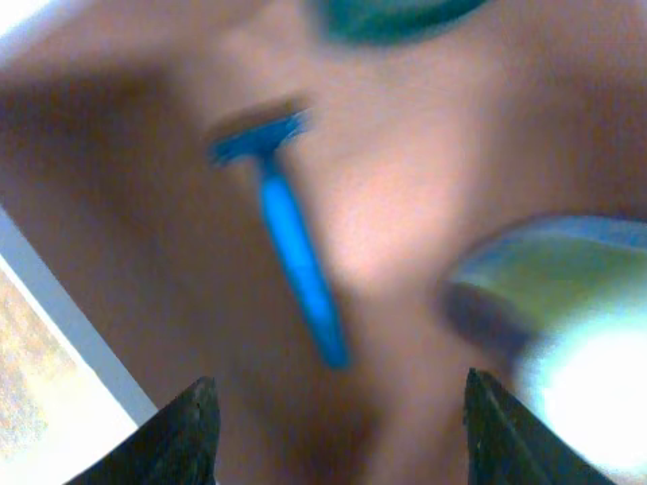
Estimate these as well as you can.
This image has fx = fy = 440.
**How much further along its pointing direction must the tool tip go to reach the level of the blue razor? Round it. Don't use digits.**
Five inches

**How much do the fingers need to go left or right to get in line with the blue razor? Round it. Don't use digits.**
Left: one inch

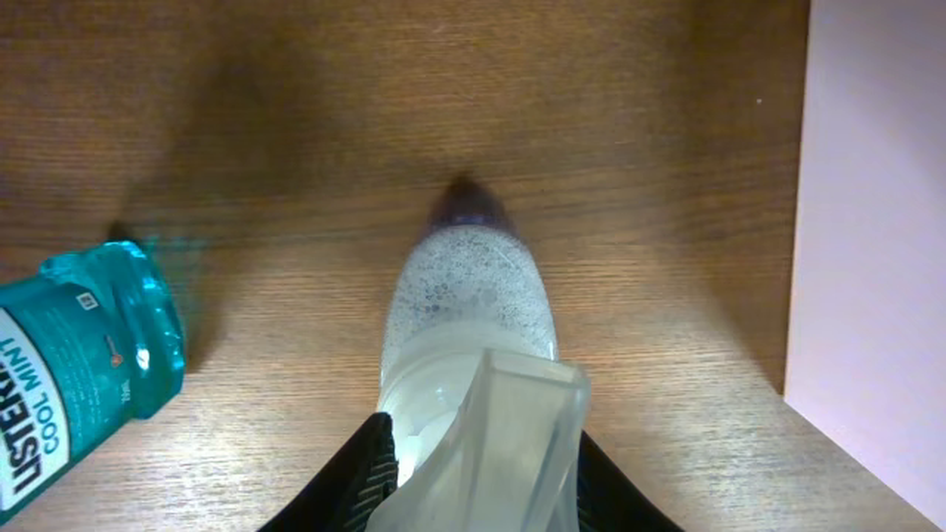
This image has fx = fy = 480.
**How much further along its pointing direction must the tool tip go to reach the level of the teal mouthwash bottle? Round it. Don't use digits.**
Three inches

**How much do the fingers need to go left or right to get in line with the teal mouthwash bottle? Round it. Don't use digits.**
Left: five inches

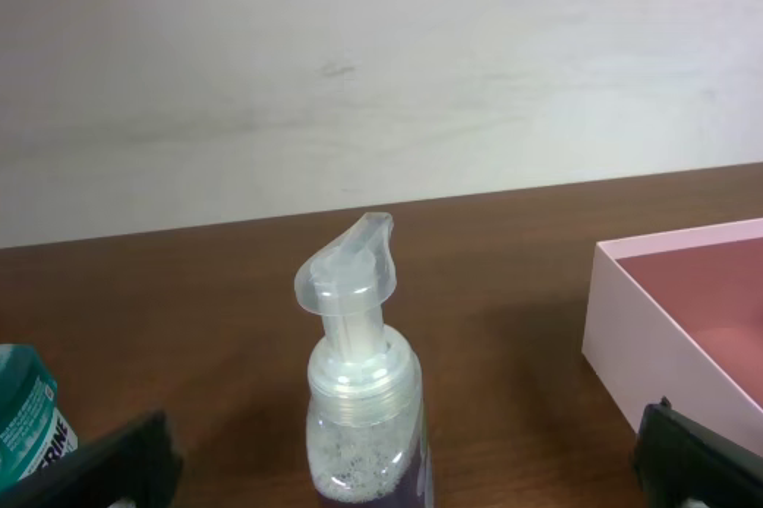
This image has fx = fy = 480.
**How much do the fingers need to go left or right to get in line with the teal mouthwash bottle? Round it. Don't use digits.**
Left: six inches

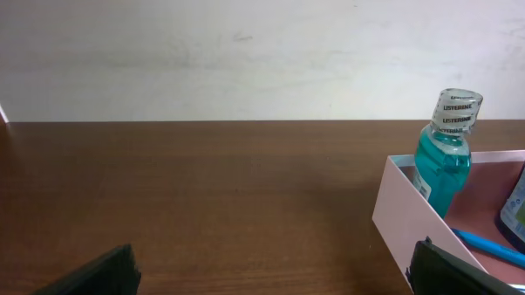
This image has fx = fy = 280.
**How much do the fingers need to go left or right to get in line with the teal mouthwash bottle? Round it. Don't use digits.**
Right: six inches

